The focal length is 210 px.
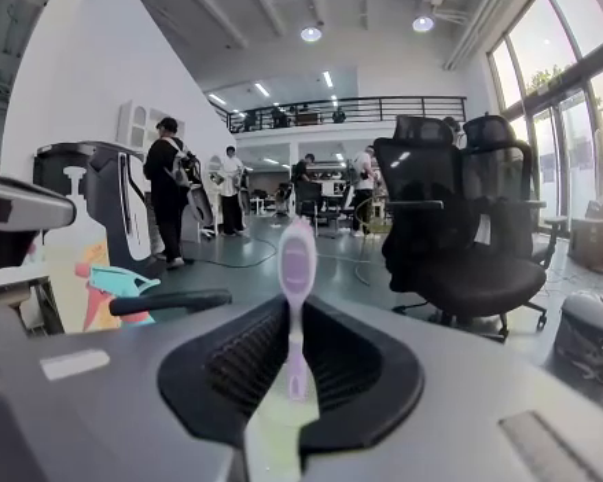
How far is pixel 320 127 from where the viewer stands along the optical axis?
5.042 meters

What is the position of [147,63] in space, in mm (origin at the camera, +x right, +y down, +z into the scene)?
(-2167, -2327, 1766)

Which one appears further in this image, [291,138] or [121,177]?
[291,138]

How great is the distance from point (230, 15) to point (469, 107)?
693.5 cm

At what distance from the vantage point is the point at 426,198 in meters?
0.883

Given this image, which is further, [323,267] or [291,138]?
[291,138]

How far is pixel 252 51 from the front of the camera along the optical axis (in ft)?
14.739

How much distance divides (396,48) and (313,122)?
324.4 cm

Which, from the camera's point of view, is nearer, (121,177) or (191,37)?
(121,177)

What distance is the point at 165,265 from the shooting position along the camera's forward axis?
6.187ft

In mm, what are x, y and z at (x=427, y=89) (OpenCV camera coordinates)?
(3463, -3843, 4074)

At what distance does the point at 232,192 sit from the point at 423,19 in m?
5.508

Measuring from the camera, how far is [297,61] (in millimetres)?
4555

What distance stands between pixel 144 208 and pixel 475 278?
1916mm

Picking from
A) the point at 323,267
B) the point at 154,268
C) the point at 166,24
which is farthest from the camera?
the point at 166,24

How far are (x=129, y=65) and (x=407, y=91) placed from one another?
605.9 centimetres

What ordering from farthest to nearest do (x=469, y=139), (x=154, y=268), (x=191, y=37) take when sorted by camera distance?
(x=191, y=37) → (x=154, y=268) → (x=469, y=139)

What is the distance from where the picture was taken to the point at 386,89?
439.4cm

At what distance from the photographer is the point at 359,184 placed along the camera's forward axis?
9.898 ft

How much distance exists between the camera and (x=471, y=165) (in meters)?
0.862

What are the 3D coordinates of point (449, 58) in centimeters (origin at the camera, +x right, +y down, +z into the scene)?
(402.4, -452.5, 339.5)

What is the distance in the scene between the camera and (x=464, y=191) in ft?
2.994

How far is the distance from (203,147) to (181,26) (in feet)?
14.437
